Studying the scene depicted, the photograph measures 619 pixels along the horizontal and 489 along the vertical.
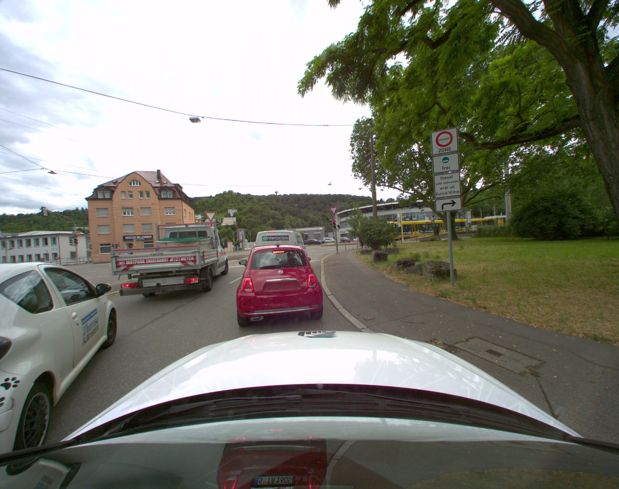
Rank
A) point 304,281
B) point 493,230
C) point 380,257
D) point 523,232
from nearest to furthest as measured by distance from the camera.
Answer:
point 304,281 → point 380,257 → point 523,232 → point 493,230

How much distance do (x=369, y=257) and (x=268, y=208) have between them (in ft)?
81.5

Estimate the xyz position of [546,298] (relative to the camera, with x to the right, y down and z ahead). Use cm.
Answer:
(446, 104, 444)

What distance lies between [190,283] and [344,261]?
8562mm

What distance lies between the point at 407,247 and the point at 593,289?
586 inches

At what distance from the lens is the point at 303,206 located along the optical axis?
36603mm

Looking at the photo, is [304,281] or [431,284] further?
[431,284]

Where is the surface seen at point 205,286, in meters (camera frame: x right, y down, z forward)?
(-3.15, 1.25, 6.73)

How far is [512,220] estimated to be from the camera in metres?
22.2

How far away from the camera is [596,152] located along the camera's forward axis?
4200 millimetres

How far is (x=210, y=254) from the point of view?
25.2ft

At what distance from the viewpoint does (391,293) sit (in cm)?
587

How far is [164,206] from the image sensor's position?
46.4 m

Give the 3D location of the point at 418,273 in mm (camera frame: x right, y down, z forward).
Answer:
(3561, 1022, 7852)

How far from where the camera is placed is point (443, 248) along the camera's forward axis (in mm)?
15632

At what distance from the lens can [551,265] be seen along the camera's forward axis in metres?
6.95

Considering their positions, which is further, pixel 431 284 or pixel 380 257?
pixel 380 257

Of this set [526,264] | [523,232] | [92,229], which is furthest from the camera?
[92,229]

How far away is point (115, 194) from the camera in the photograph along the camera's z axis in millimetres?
43738

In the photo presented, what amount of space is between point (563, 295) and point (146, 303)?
375 inches

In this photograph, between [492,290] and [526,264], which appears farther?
[526,264]

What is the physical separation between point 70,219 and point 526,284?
38.4m

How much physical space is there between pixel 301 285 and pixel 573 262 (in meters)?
8.83
